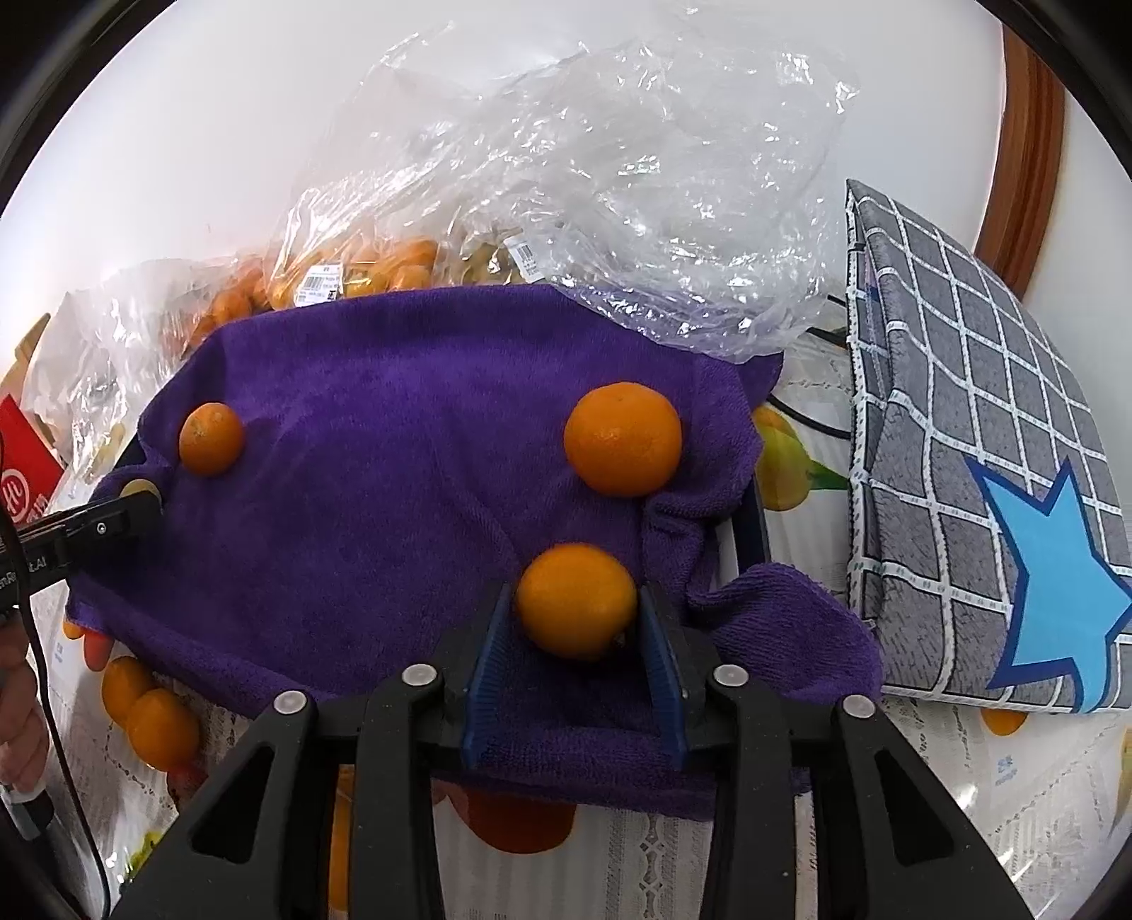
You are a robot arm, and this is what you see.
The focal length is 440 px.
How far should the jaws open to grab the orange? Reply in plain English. Side to side, the width of the orange is about 1.2 inches.
